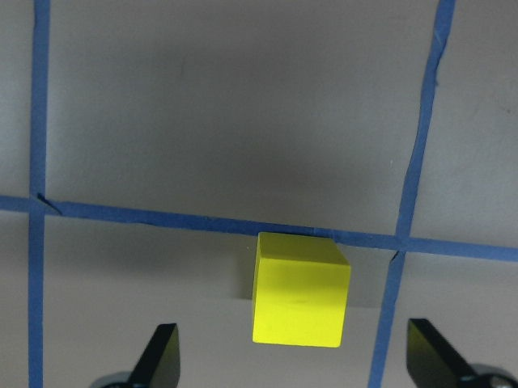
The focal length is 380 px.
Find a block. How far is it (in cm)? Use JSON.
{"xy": [303, 272], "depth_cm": 20.0}
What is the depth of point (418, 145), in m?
0.240
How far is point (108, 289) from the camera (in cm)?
25.1
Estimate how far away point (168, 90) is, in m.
0.230
